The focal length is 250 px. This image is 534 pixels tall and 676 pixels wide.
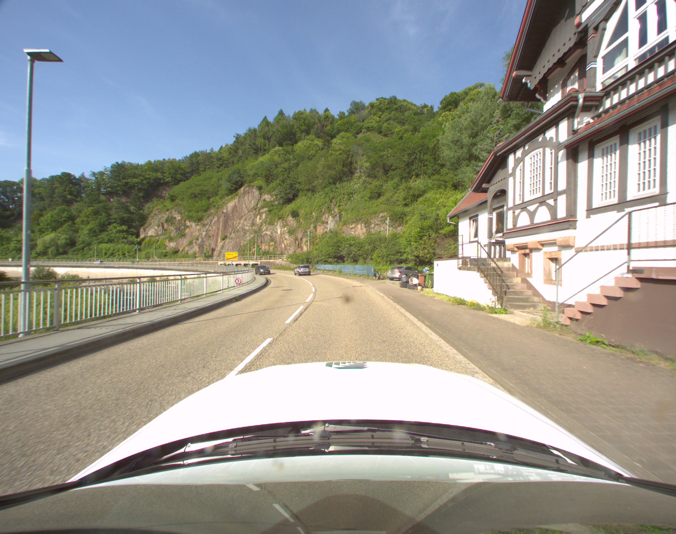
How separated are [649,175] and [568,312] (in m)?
2.99

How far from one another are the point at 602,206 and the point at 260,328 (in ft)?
28.0

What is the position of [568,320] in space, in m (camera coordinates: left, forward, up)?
(-4.83, 5.41, -1.16)

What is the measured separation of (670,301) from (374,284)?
15469mm

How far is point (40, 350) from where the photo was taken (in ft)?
15.1

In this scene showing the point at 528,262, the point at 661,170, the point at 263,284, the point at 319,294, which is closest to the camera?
the point at 661,170

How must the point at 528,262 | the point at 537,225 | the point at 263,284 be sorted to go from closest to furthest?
1. the point at 537,225
2. the point at 528,262
3. the point at 263,284

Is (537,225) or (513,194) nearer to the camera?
(537,225)

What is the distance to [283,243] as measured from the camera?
70.9m

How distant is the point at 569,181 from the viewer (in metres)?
6.41

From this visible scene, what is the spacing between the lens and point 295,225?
7038cm

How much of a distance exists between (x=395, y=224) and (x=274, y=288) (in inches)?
1430

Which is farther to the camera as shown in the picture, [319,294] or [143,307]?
[319,294]

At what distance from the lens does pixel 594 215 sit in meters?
5.92

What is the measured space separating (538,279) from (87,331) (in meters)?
12.2

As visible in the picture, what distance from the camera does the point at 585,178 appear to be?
242 inches

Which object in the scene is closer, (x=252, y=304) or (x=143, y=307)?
(x=143, y=307)

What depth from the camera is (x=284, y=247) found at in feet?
232

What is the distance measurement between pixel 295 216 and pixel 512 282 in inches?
2635

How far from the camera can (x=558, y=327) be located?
5185 mm

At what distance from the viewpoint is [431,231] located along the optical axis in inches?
1130

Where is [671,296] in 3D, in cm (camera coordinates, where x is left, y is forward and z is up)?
(-489, 376, -46)

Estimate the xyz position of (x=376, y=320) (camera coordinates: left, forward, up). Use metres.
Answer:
(-0.97, 7.17, -1.52)
